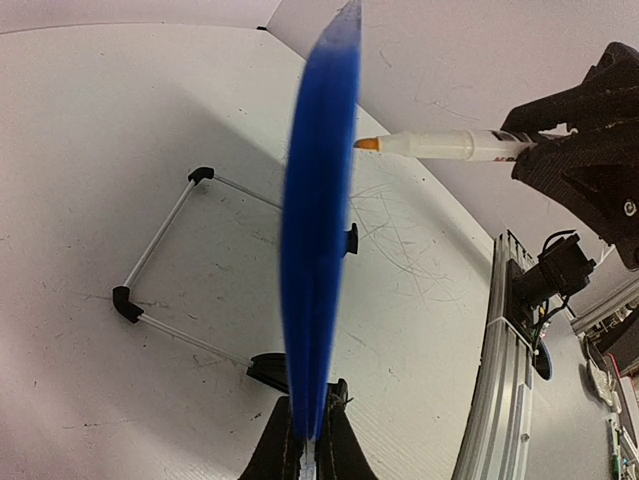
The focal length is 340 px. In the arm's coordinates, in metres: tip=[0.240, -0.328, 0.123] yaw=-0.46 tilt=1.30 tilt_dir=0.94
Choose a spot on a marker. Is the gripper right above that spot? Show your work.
Marker: pixel (469, 145)
Spot straight below the gripper: (203, 450)
Error right in the picture: about 0.009 m
Error up in the picture: about 0.051 m
Picture right, in the arm's axes = (cos(yaw), sin(yaw)) = (cos(-0.46), sin(-0.46)) = (0.896, -0.444)
Picture up, in the arm's axes = (-sin(yaw), cos(yaw)) = (0.444, 0.896)
Move = error right * picture right + error up * picture up = 0.009 * (0.896, -0.444) + 0.051 * (0.444, 0.896) = (0.031, 0.042) m
Target = tip + move = (0.240, -0.328) + (0.031, 0.042) = (0.271, -0.286) m
Length of the move = sqrt(0.031^2 + 0.042^2) = 0.052 m
Lined up (within 0.02 m)? 0.052 >= 0.02, so no
